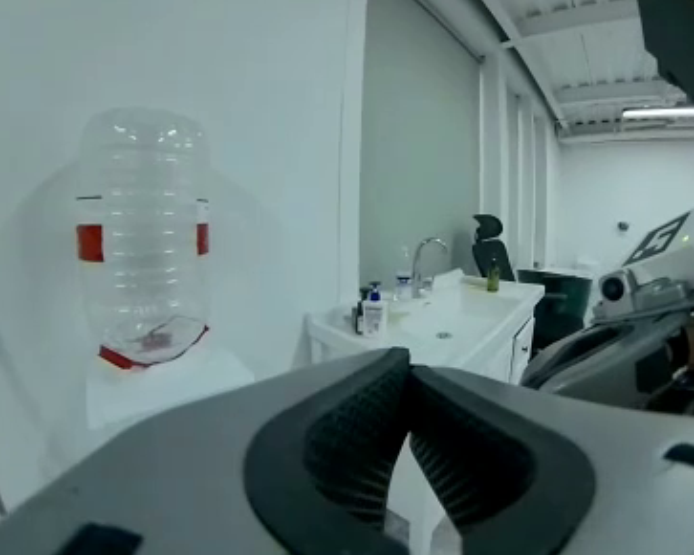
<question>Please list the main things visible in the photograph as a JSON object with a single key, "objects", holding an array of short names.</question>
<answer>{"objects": ["large transparent plastic bottle", "sink", "faucet", "pump bottle", "small green bottle", "chair", "gripper fingers", "ceiling light", "white wall"]}</answer>
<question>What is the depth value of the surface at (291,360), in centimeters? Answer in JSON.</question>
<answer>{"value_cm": 97}</answer>
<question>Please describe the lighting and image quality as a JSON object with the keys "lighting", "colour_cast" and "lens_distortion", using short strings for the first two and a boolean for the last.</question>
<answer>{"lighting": "indoor, somewhat dim", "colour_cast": "cool, slightly bluish-green", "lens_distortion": true}</answer>
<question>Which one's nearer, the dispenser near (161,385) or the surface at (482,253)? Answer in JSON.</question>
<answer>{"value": "dispenser near (161,385)"}</answer>
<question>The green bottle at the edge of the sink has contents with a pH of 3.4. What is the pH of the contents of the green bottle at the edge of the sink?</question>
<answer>The contents of the green bottle have a pH of 3.4.</answer>
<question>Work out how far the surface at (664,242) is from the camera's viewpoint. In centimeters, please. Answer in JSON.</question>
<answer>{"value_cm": 13}</answer>
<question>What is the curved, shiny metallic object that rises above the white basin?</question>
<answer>A faucet</answer>
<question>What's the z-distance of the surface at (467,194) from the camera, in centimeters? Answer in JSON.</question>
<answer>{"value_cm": 198}</answer>
